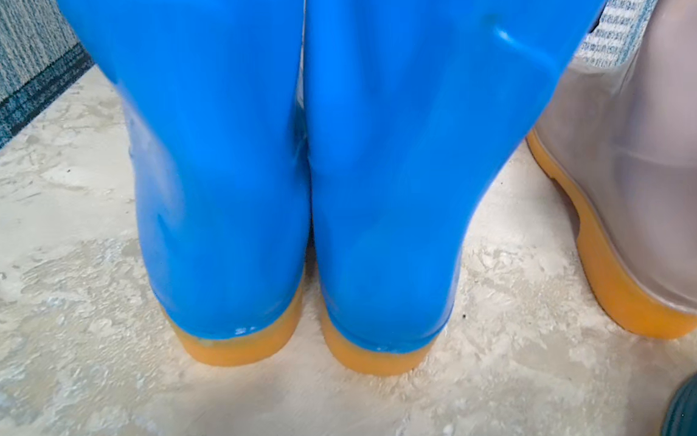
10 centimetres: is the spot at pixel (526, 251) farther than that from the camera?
Yep.
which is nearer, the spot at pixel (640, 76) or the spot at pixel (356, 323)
The spot at pixel (356, 323).
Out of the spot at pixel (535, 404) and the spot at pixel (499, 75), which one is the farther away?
The spot at pixel (535, 404).
